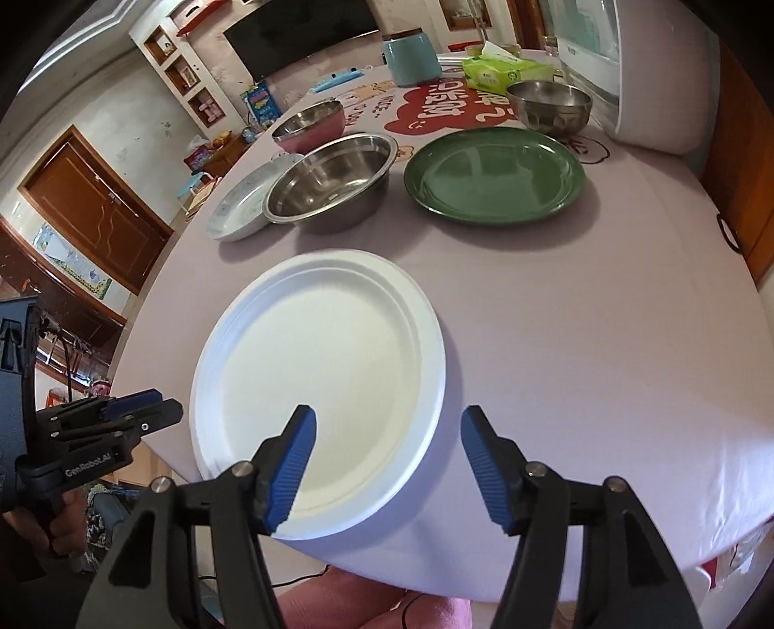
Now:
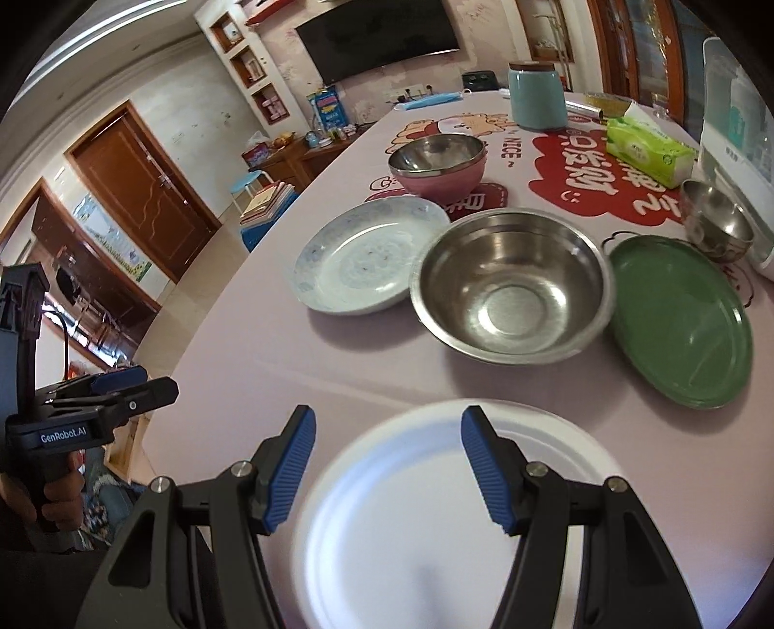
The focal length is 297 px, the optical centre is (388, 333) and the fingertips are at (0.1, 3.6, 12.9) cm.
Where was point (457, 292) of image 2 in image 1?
[304, 203]
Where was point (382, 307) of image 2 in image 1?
[262, 226]
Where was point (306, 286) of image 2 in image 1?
[217, 232]
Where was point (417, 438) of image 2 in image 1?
[269, 287]
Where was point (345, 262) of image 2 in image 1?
[244, 210]
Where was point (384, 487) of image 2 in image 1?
[251, 331]
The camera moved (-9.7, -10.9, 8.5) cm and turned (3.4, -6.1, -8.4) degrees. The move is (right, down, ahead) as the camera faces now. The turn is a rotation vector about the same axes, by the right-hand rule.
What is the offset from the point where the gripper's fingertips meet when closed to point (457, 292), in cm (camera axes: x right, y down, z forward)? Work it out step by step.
Same point in image 1: (304, 203)
Lens distortion: too large to triangulate
Depth ≈ 24.3 cm
Right of the camera ≈ 5.8 cm
Down from the camera ≈ -3.4 cm
From the fingertips = (right, down, depth) − fingertips = (5.8, -3.4, 24.3) − (0.1, 3.6, 12.9) = (5.7, -7.0, 11.4) cm
Between the fingers? no
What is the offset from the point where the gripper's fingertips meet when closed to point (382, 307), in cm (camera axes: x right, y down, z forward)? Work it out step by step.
Same point in image 1: (262, 226)
Lens distortion: too large to triangulate
Depth ≈ 25.8 cm
Right of the camera = (x − centre x) × depth / focal length = (382 − 388) × 25.8 / 297 = -0.5 cm
Down from the camera = (y − centre y) × depth / focal length = (307 − 333) × 25.8 / 297 = -2.3 cm
From the fingertips = (right, down, depth) − fingertips = (-0.5, -2.3, 25.8) − (0.1, 3.6, 12.9) = (-0.6, -5.9, 12.9) cm
Between the fingers? no
